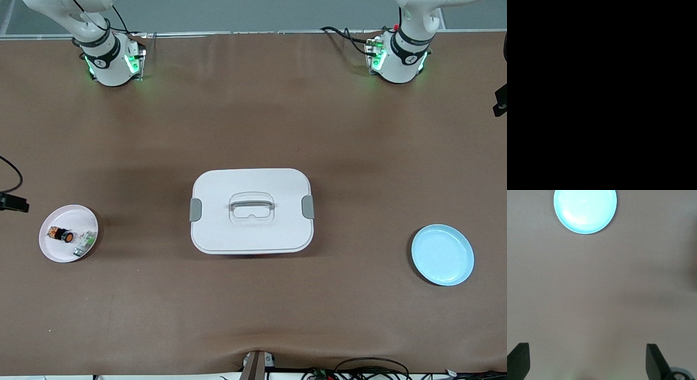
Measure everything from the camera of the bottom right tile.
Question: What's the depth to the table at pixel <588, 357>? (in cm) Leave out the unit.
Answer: 71.2

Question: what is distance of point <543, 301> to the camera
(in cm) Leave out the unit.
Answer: 66.7

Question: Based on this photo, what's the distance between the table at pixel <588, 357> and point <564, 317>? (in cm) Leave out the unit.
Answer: 16.9

